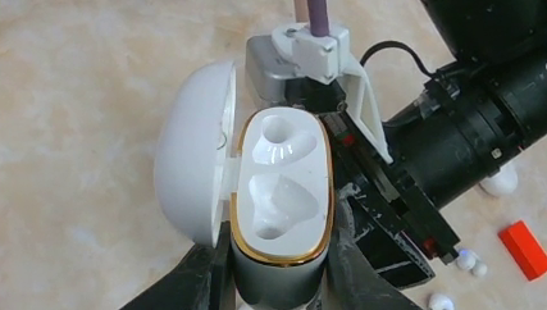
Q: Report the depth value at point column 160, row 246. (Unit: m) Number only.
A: 0.385
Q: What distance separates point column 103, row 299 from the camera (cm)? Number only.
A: 35.3
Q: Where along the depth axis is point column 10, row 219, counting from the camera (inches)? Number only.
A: 14.0
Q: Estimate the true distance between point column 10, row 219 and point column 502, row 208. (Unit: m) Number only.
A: 0.429
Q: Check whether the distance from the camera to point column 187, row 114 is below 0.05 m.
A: no
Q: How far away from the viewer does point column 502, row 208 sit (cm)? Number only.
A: 53.2
